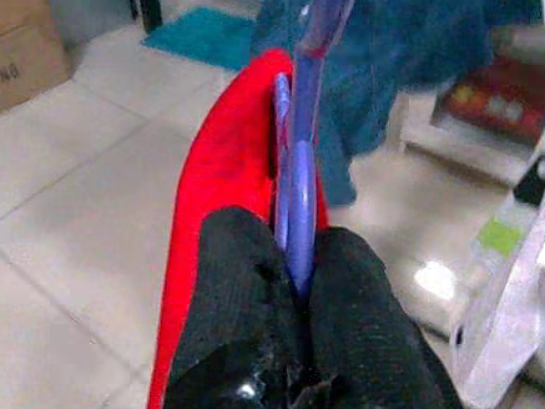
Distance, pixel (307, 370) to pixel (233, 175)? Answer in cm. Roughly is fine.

8 centimetres

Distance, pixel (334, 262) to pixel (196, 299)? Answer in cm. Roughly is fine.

2 centimetres

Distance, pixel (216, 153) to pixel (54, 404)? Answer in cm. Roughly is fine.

85 centimetres

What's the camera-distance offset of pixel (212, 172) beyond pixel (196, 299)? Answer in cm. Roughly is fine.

7 centimetres

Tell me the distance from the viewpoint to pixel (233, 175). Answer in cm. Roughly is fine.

14 centimetres

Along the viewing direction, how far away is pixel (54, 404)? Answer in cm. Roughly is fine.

83 centimetres

